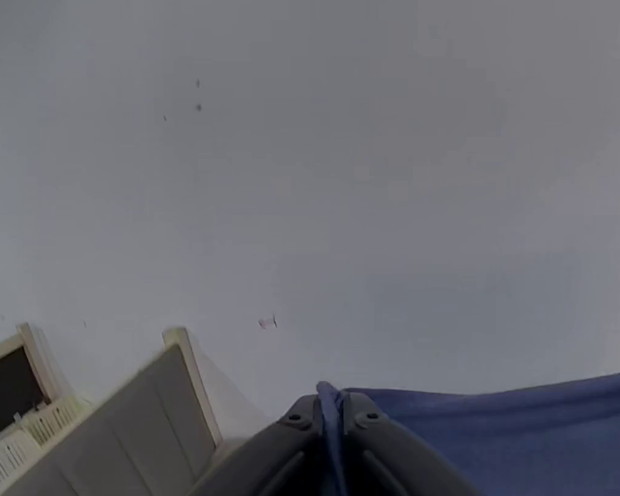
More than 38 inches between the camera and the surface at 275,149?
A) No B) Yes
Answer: A
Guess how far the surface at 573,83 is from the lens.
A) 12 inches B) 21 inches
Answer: B
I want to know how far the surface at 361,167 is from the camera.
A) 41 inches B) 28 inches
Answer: B
